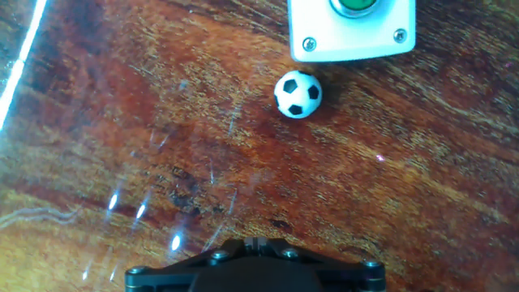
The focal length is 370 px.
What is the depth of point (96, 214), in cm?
32.3
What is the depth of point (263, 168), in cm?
30.8
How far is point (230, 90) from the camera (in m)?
0.294
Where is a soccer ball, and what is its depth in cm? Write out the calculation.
Pixel: (298, 92)
Endpoints: (280, 111), (315, 77)
Span in pixels = √((315 - 280)² + (111 - 77)²) = 49 px
Actual span ≈ 3.5 cm
Depth = focal length · actual span / span in pixels = 370 · 3.5 / 49 = 26.4 cm
